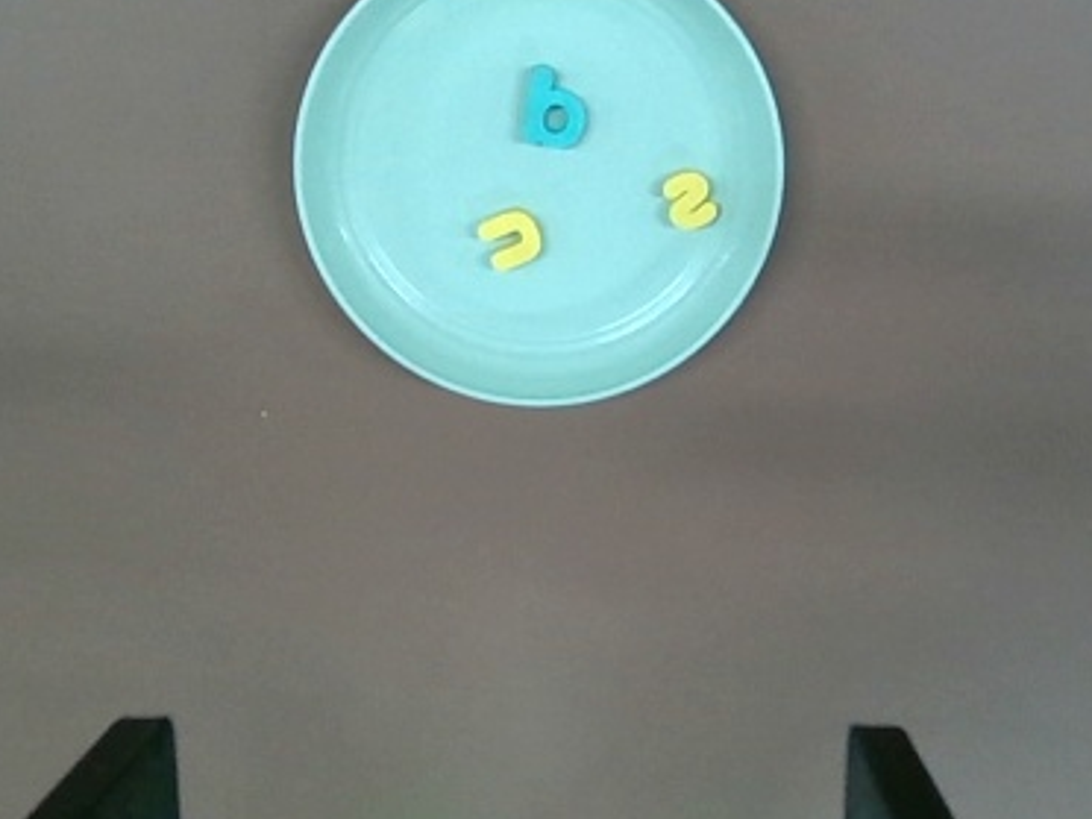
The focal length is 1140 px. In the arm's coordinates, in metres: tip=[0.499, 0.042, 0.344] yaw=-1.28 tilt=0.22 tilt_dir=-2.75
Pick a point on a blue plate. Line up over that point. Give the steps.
Blue plate: at (541, 157)
Spot straight below the gripper: (544, 215)
Offset right in the image ≈ -0.001 m
Offset up in the image ≈ 0.025 m
Image right, in the arm's axes = (cos(yaw), sin(yaw)) = (cos(-1.28), sin(-1.28)) = (0.287, -0.958)
Image up, in the arm's axes = (-sin(yaw), cos(yaw)) = (0.958, 0.287)
Move = offset right × image right + offset up × image up = -0.001 × (0.287, -0.958) + 0.025 × (0.958, 0.287) = (0.024, 0.008) m
Goal = tip + move = (0.499, 0.042) + (0.024, 0.008) = (0.523, 0.050) m
Length of the move = √(0.024² + 0.008²) = 0.025 m
Already lined up (within 0.02 m)? 0.025 ≥ 0.02, so no
